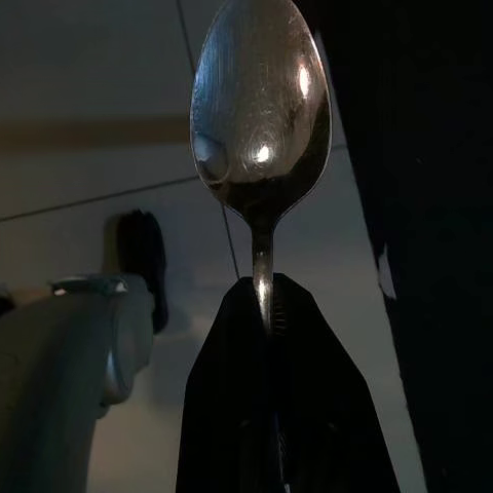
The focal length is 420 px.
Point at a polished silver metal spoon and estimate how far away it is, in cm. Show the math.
Position in the image: (261, 108)
Edges: (196, 166), (325, 166)
Size in pixels = 325 - 196 = 129 px
True size ~ 3.6 cm
Distance = focal length * true size / size in pixels = 420 * 3.6 / 129 = 11.7 cm
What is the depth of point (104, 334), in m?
0.239
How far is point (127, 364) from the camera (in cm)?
28.2
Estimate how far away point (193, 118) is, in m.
0.120
